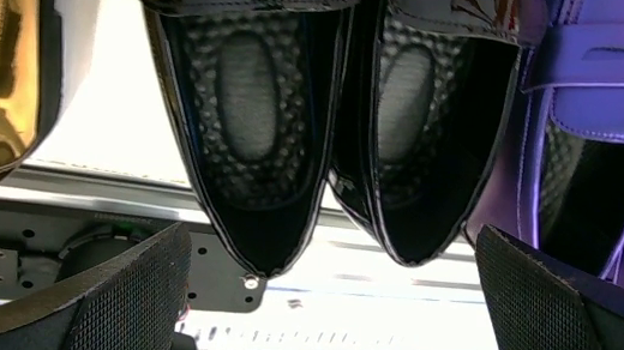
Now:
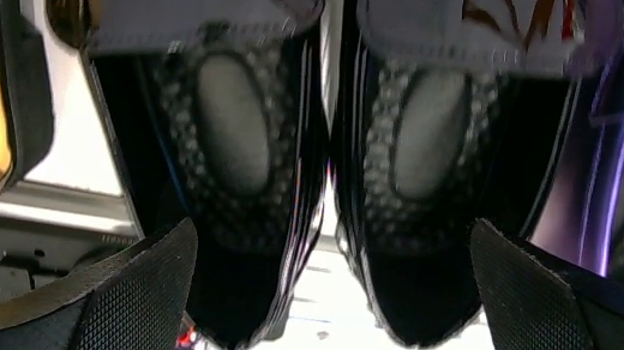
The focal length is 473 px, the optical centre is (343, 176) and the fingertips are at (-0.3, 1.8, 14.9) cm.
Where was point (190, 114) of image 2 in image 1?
[212, 86]
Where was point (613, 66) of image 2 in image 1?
[535, 50]
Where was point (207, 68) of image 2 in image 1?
[230, 46]
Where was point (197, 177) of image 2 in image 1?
[211, 144]
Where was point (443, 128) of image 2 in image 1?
[414, 101]
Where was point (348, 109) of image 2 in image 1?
[366, 75]
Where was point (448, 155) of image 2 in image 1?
[416, 122]
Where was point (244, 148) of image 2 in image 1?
[255, 117]
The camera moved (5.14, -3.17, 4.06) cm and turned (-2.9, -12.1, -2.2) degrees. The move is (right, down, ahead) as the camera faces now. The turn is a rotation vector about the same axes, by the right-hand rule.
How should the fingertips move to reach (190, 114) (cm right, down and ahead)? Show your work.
Same point in image 1: (212, 86)
Lens distortion: small
Without the rotation = (212, 86) rotated by (2.9, 12.1, 2.2) degrees = (318, 61)
Disparity in x = 318 - 190 = 128 px
Pixels from centre = 318 - 343 = -25 px
Depth = (focal length × move right - pixels from centre × move ahead) / disparity = (473 × 5.14 - (-25) × 4.06) / 128 = (2431.22 - (-101.5)) / 128 = 2532.72 / 128 = 19.8 cm
Right of the camera = (x - centre x) × depth / focal length = (190 - 343) × 19.8 / 473 = -6.4 cm
Down from the camera = (y - centre y) × depth / focal length = (114 - 176) × 19.8 / 473 = -2.6 cm
From the fingertips = (right, down, depth) - fingertips = (-6.4, -2.6, 19.8) - (-0.3, 1.8, 14.9) = (-6.1, -4.4, 4.9) cm
Between the fingers? no
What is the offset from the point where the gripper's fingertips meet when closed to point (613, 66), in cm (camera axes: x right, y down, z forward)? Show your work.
Same point in image 1: (535, 50)
Lens distortion: small
Without the rotation = (535, 50) rotated by (2.9, 12.1, 2.2) degrees = (675, 17)
Disparity in x = 675 - 613 = 62 px
Pixels from centre = 675 - 343 = 332 px
Depth = (focal length × move right - pixels from centre × move ahead) / disparity = (473 × 5.14 - 332 × 4.06) / 62 = (2431.22 - 1347.92) / 62 = 1083.3 / 62 = 17.5 cm
Right of the camera ≈ 10.2 cm
Down from the camera ≈ -4.1 cm
From the fingertips = (right, down, depth) - fingertips = (10.2, -4.1, 17.5) - (-0.3, 1.8, 14.9) = (10.5, -5.9, 2.6) cm
Between the fingers? no
